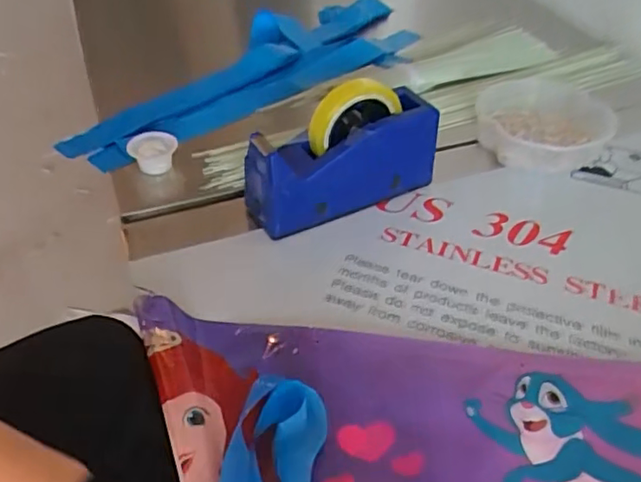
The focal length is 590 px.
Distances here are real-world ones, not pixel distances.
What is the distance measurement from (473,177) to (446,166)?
3.4cm

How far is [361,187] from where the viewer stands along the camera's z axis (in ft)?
2.015

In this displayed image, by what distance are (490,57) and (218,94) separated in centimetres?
38.9

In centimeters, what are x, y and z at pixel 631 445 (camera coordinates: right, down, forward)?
(22.9, 15.1, 43.5)

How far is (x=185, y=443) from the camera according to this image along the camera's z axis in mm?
426

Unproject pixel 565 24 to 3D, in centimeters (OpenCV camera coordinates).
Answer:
(39.9, -35.3, 96.2)

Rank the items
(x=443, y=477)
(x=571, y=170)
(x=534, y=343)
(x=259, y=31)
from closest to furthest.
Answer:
(x=443, y=477)
(x=534, y=343)
(x=571, y=170)
(x=259, y=31)

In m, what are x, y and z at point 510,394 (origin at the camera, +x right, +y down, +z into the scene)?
(0.149, 0.121, 0.463)

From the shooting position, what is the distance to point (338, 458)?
431 mm

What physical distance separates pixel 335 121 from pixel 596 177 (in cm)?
32.4

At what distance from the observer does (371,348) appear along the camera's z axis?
1.615 ft

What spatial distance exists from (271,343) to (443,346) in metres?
0.146

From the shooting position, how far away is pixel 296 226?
0.604 metres

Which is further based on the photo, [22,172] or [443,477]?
[22,172]

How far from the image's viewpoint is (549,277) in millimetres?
564

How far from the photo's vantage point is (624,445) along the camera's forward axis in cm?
43.6

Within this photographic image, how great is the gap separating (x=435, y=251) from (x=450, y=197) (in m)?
0.094

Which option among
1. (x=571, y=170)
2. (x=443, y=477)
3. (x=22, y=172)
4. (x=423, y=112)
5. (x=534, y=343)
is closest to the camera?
(x=443, y=477)

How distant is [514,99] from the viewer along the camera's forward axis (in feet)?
2.446

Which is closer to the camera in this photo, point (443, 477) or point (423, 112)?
point (443, 477)

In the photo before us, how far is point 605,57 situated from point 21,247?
1.144 m

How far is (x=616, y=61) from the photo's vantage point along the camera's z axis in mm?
882

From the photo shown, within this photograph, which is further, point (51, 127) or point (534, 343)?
point (51, 127)
